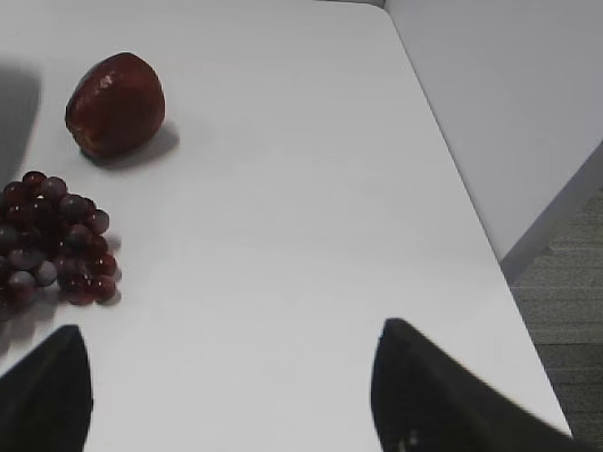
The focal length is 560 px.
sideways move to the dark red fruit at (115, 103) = 9.0 centimeters left
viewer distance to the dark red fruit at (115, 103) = 45.2 centimeters
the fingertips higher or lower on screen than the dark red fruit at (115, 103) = lower
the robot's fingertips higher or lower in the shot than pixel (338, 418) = higher
